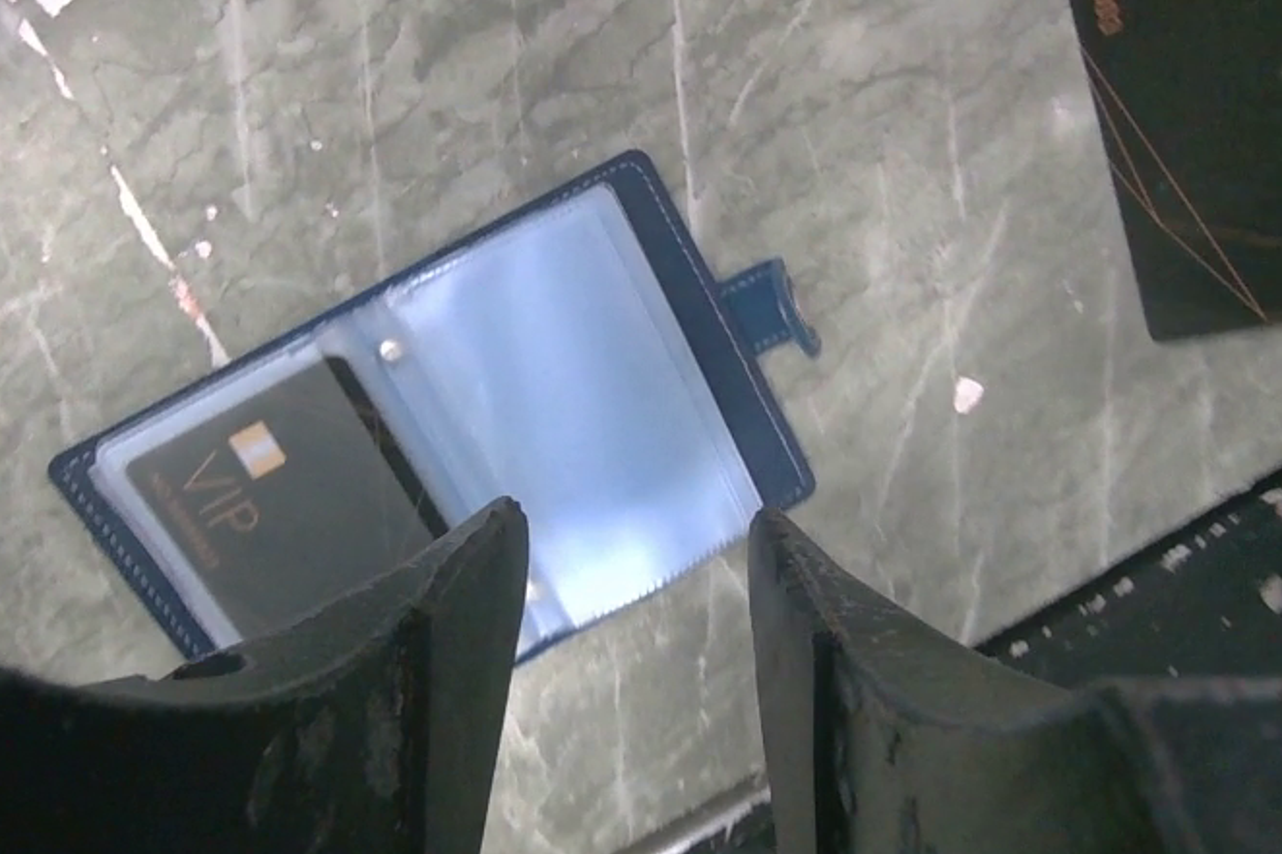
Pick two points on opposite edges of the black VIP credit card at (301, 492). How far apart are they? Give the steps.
Real span ~ 5.3 cm
Edge pixels: (186, 556), (393, 442)
Span in pixels = sqrt((393 - 186)**2 + (556 - 442)**2) = 236 px
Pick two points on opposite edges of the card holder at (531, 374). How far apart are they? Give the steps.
Real span ~ 17.6 cm
Edge pixels: (163, 624), (789, 292)
Span in pixels = sqrt((789 - 163)**2 + (624 - 292)**2) = 709 px
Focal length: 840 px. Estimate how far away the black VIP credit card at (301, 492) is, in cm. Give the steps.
Distance = focal length * real span / span in pixels = 840 * 5.3 / 236 = 18.9 cm
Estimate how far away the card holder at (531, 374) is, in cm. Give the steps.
Distance = focal length * real span / span in pixels = 840 * 17.6 / 709 = 20.9 cm
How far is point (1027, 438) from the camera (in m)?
0.247
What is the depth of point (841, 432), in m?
0.235
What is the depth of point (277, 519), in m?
0.195
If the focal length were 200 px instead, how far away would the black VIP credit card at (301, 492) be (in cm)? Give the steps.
Distance = focal length * real span / span in pixels = 200 * 5.3 / 236 = 4.5 cm
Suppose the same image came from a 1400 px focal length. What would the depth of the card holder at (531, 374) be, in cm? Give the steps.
Distance = focal length * real span / span in pixels = 1400 * 17.6 / 709 = 34.8 cm
